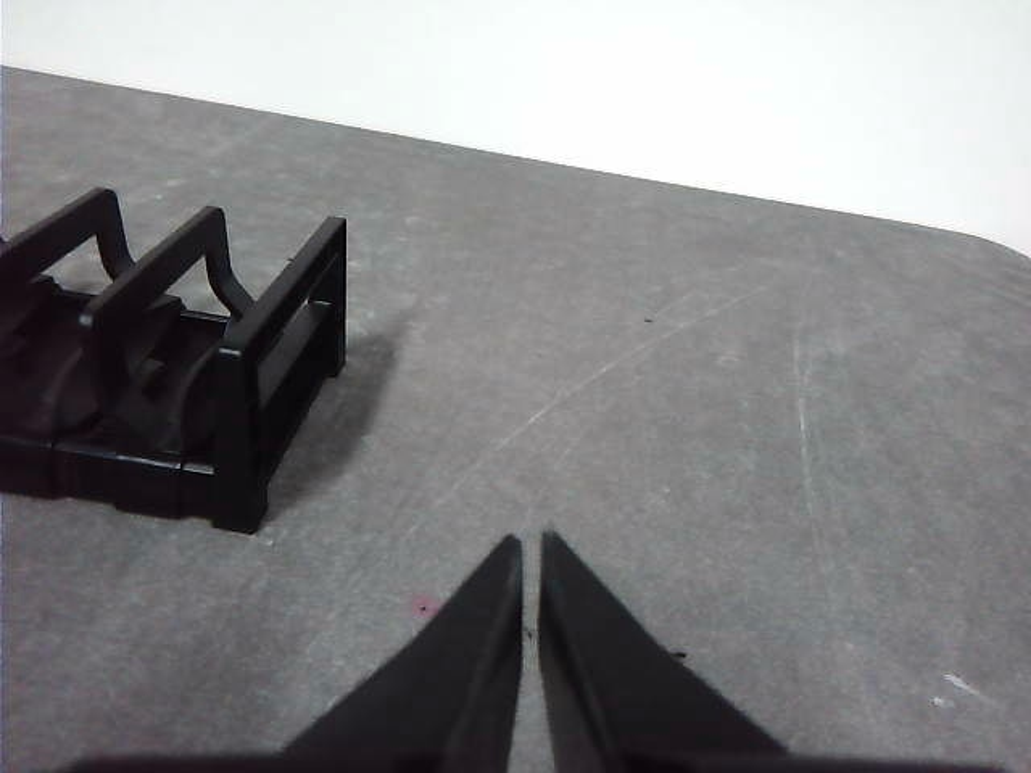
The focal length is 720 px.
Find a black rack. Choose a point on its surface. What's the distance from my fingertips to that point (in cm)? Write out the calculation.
Where the fingertips would meet: at (534, 558), depth ≈ 12.3 cm
Black rack: at (152, 406), depth ≈ 26.2 cm
Forward = object depth - fingertip depth = 26.2 - 12.3 = 13.9 cm
Right of the fingertips ≈ -13.6 cm
Down from the fingertips ≈ -2.2 cm
Total distance = √(forward² + right² + down²) = √(13.9² + (-13.6)² + (-2.2)²) = 19.6 cm
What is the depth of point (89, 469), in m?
0.261
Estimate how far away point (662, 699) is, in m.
0.073
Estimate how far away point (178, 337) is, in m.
0.337
